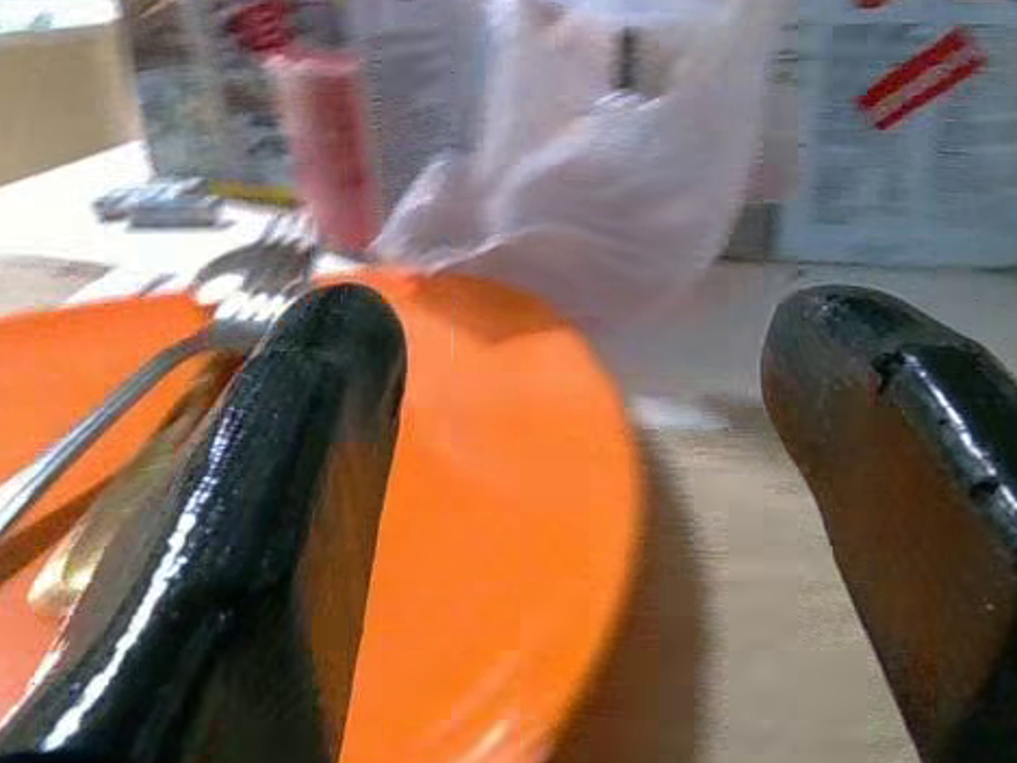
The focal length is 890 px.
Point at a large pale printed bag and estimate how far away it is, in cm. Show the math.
Pixel: (595, 198)
Edges: (488, 69), (756, 141)
Apparent size = sqrt((756 - 488)^2 + (141 - 69)^2) = 278 px
Actual size ≈ 8.3 cm
Distance = focal length * actual size / apparent size = 890 * 8.3 / 278 = 26.6 cm
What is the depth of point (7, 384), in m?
0.244
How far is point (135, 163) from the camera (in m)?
0.561
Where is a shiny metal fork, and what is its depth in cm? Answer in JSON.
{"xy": [252, 280], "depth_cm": 29.4}
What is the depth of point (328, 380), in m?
0.075
